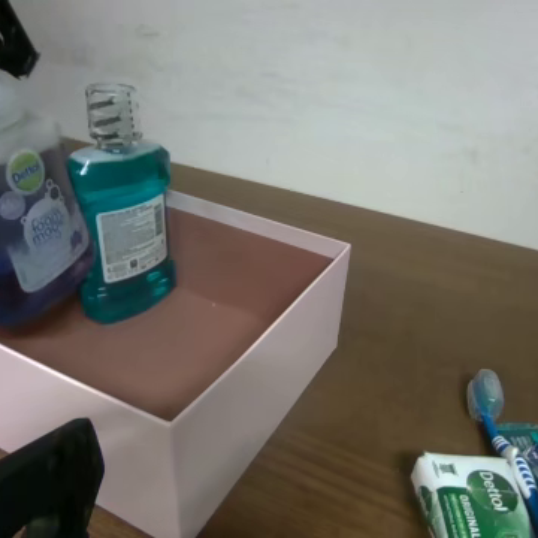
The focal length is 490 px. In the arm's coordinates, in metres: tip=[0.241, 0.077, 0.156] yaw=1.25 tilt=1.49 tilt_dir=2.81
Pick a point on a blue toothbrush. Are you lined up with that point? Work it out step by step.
Blue toothbrush: pixel (484, 393)
Where the gripper would land if lowered vertically: below the picture
Gap right in the picture ≈ 0.119 m
Gap up in the picture ≈ 0.180 m
Picture right, in the arm's axes = (cos(yaw), sin(yaw)) = (cos(1.25), sin(1.25)) = (0.315, 0.949)
Picture up, in the arm's axes = (-sin(yaw), cos(yaw)) = (-0.949, 0.315)
Move = gap right × picture right + gap up × picture up = 0.119 × (0.315, 0.949) + 0.180 × (-0.949, 0.315) = (-0.133, 0.170) m
Target = tip + move = (0.241, 0.077) + (-0.133, 0.170) = (0.108, 0.247) m
Distance to move = √((-0.133)² + 0.170²) = 0.216 m
Lined up (within 0.02 m)? 0.216 ≥ 0.02, so no
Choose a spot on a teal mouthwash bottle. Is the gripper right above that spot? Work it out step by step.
Teal mouthwash bottle: pixel (120, 166)
Where the gripper would land if lowered vertically: below the picture
Gap right in the picture ≈ -0.142 m
Gap up in the picture ≈ 0.249 m
Picture right, in the arm's axes = (cos(yaw), sin(yaw)) = (cos(1.25), sin(1.25)) = (0.315, 0.949)
Picture up, in the arm's axes = (-sin(yaw), cos(yaw)) = (-0.949, 0.315)
Move = gap right × picture right + gap up × picture up = -0.142 × (0.315, 0.949) + 0.249 × (-0.949, 0.315) = (-0.281, -0.056) m
Target = tip + move = (0.241, 0.077) + (-0.281, -0.056) = (-0.040, 0.021) m
Distance to move = √((-0.281)² + (-0.056)²) = 0.287 m
Lined up (within 0.02 m)? 0.287 ≥ 0.02, so no
